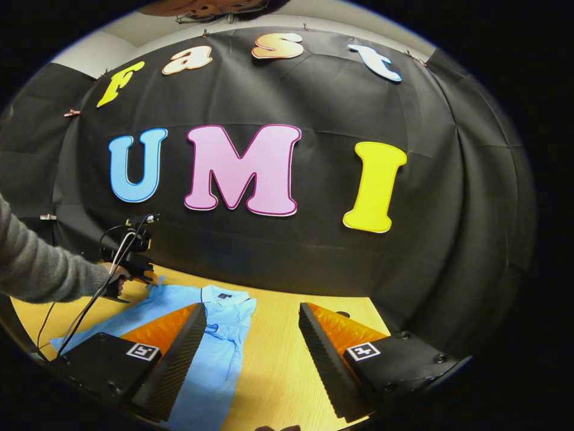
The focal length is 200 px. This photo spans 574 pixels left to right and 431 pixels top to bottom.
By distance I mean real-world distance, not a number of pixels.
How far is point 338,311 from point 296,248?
273 mm

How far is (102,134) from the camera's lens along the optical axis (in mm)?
450

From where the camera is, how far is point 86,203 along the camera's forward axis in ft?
1.798

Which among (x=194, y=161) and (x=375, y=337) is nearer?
(x=375, y=337)

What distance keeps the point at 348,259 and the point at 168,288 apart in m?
0.622

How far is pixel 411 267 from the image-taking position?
0.565 meters

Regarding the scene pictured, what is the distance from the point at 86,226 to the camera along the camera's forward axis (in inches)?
20.65

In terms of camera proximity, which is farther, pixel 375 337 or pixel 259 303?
pixel 259 303

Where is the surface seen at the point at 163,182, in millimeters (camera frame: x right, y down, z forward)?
(-408, -132, 542)

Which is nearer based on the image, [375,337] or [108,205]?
[375,337]

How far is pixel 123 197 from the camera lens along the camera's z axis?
0.538 meters

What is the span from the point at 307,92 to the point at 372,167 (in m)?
0.309

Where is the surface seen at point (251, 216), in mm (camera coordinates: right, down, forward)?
(-104, 3, 562)

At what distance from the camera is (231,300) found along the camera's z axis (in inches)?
21.51

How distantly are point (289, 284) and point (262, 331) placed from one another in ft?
0.856

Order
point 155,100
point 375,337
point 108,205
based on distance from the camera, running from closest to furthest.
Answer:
point 375,337 < point 155,100 < point 108,205

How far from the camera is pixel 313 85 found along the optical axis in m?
0.452

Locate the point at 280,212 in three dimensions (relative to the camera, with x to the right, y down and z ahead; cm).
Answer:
(-1.9, -0.9, 55.3)

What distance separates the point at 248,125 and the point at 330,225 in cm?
40.6

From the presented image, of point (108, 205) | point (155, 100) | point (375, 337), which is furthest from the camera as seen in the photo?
point (108, 205)

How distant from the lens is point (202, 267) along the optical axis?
65.4 cm

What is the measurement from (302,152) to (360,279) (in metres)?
0.506

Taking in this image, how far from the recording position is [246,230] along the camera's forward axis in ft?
1.897
